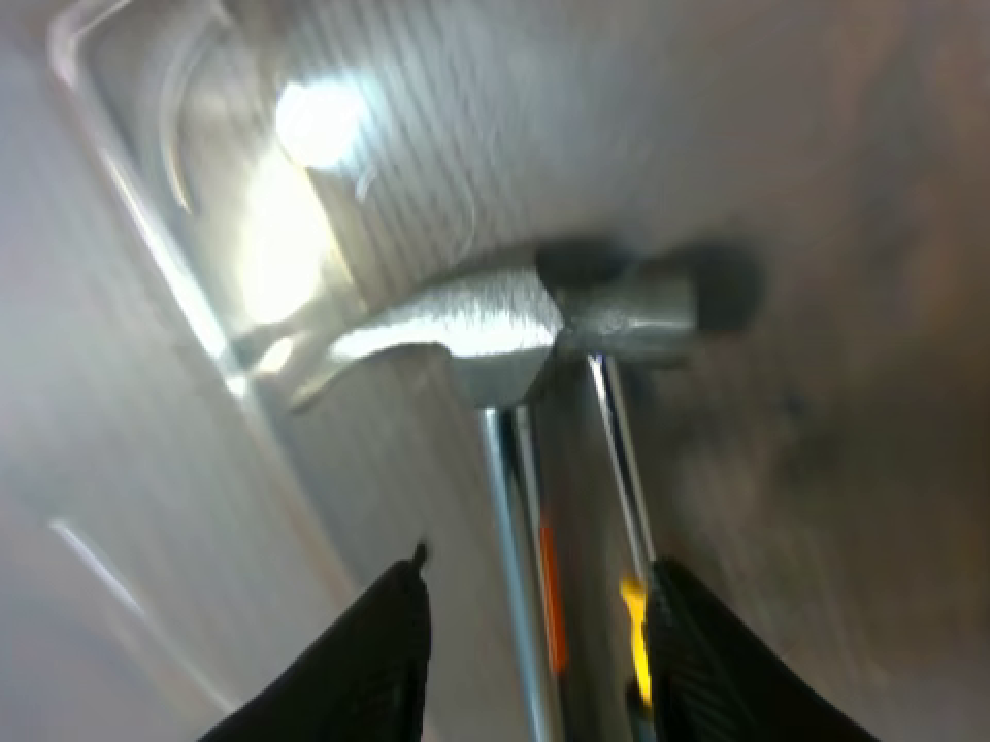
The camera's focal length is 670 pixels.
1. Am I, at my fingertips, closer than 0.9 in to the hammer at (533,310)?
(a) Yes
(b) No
b
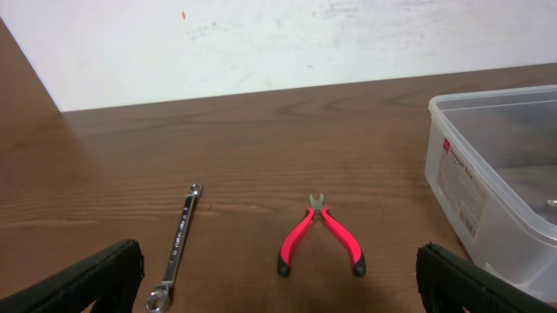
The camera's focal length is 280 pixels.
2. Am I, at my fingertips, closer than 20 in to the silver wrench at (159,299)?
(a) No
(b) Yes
b
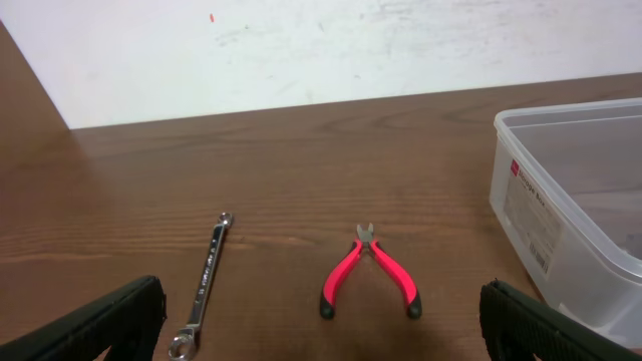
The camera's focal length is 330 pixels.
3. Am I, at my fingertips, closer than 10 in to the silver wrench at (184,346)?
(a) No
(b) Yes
b
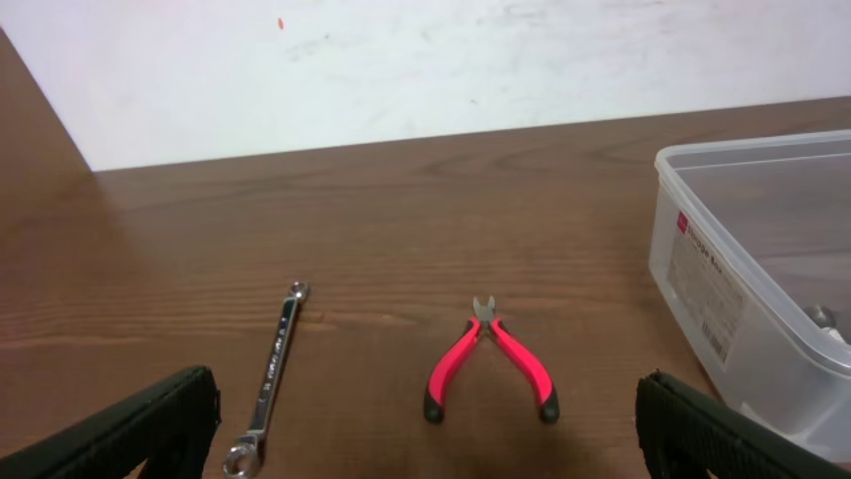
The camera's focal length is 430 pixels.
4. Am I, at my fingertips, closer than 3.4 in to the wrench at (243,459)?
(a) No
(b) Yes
a
